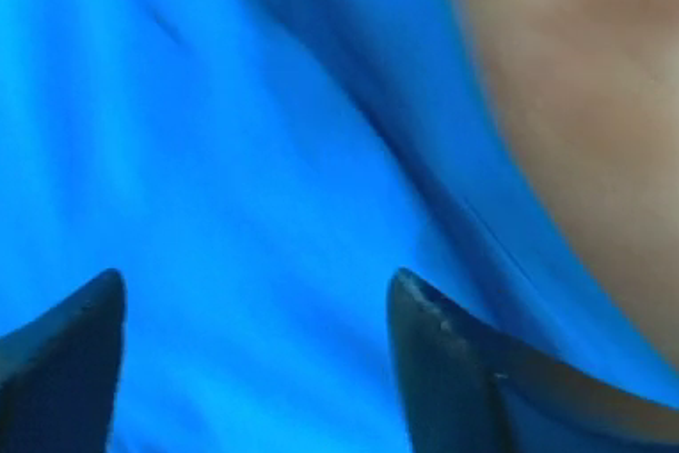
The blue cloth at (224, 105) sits 1.8in from the gripper's fingertips.
